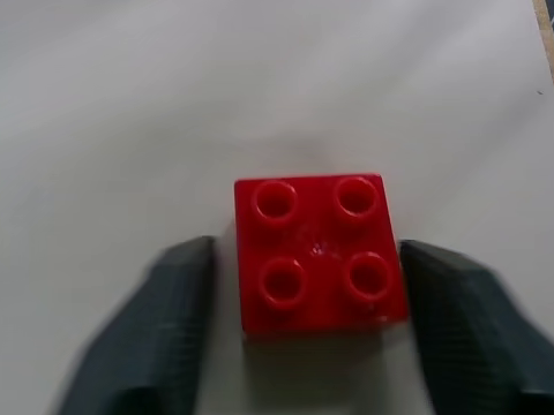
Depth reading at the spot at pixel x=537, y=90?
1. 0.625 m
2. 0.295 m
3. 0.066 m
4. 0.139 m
4
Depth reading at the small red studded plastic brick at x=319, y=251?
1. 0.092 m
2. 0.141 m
1
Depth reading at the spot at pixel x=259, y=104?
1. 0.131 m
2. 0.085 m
1
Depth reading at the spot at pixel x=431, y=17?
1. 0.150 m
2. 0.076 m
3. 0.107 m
1
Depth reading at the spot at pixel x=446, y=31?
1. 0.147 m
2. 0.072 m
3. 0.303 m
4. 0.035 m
1
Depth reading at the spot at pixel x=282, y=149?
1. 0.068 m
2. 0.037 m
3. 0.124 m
3
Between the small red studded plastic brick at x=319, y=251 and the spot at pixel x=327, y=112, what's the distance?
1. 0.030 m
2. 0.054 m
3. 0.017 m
2
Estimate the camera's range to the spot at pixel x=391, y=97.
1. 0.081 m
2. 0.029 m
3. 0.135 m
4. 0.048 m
3
